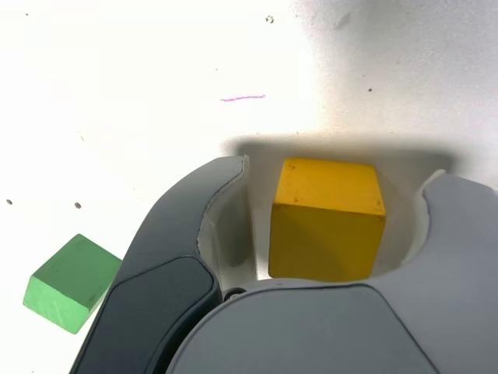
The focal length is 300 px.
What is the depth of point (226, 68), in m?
0.131
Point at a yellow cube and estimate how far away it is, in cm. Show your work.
Pixel: (327, 218)
Endpoints: (270, 216), (384, 225)
Size in the image = √((384 - 270)² + (225 - 216)²) = 114 px
Actual size ≈ 4.0 cm
Distance = focal length · actual size / size in the image = 300 · 4.0 / 114 = 10.5 cm
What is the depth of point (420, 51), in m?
0.111
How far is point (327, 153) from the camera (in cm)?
13.9
